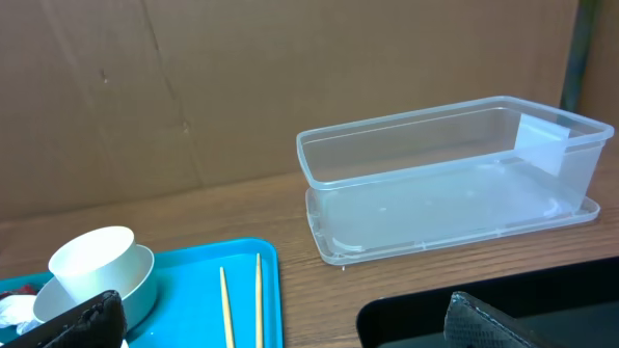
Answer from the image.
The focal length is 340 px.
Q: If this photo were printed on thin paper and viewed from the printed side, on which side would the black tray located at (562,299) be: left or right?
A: right
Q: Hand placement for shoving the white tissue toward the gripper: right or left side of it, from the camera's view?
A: left
